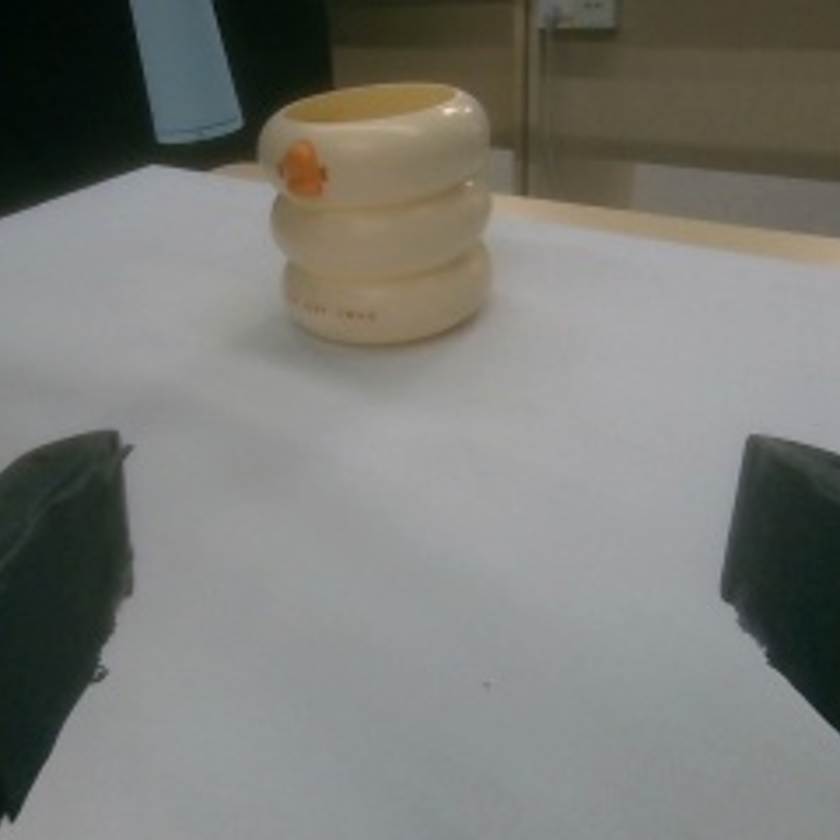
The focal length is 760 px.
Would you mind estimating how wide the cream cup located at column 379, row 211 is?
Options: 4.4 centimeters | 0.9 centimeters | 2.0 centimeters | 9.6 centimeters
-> 9.6 centimeters
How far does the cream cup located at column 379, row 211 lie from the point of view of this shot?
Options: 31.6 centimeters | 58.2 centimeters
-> 31.6 centimeters
